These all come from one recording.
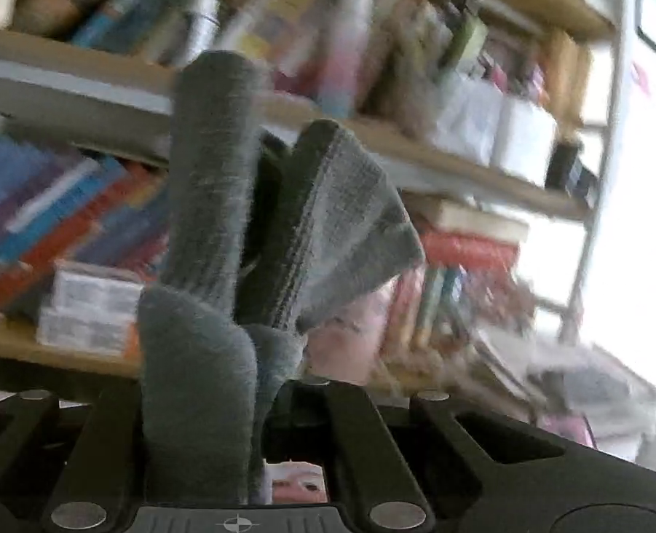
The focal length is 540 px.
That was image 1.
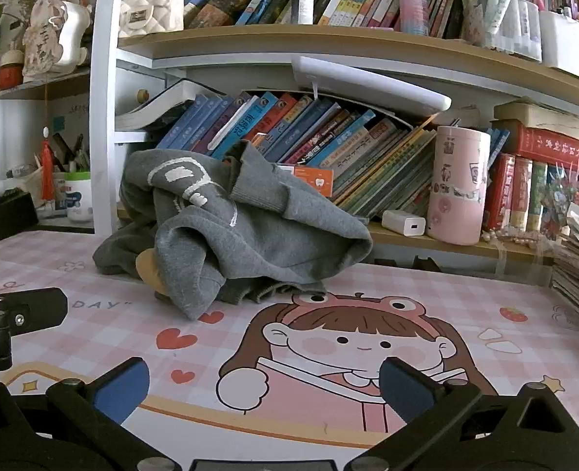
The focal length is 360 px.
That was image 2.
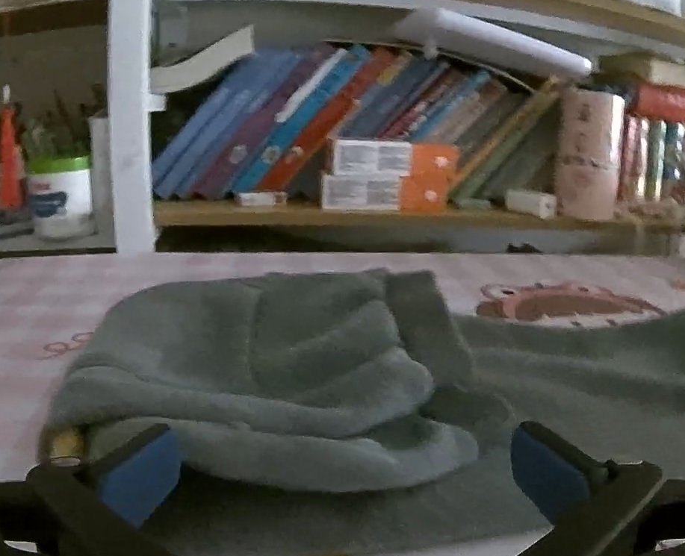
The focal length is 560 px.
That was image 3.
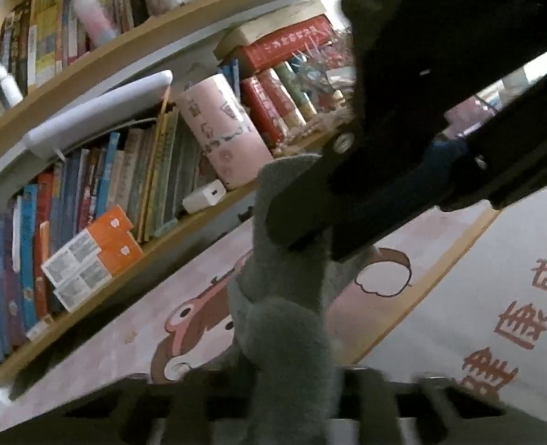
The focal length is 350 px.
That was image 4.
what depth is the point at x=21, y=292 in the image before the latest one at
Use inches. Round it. Its depth is about 17 inches.
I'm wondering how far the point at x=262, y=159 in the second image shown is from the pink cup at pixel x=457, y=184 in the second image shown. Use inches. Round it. ~11 inches
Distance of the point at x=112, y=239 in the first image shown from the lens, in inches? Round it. It's roughly 21 inches from the lens.
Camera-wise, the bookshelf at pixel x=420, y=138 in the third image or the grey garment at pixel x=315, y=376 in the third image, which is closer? I'd say the grey garment.
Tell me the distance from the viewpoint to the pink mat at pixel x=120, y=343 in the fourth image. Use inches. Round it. The depth is 13 inches.
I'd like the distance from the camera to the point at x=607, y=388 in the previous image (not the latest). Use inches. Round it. It's roughly 11 inches from the lens.
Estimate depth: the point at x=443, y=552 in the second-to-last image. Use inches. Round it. Looks like 7 inches.
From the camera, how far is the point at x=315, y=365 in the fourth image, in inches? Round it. It's about 3 inches away.
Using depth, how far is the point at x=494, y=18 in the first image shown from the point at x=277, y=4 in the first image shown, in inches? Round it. I'd say 15 inches.
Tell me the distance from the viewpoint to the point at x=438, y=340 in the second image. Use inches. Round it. It's 12 inches away.
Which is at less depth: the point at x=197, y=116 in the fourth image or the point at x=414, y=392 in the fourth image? The point at x=414, y=392 in the fourth image sits closer.
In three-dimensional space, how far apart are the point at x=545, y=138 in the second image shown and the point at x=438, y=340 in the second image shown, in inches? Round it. About 18 inches apart.
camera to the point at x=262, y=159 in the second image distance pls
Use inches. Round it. Depth: 14 inches.
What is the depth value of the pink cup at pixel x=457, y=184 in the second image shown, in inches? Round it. About 18 inches.
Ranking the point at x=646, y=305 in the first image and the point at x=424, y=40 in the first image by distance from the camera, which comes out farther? I think the point at x=646, y=305 in the first image.
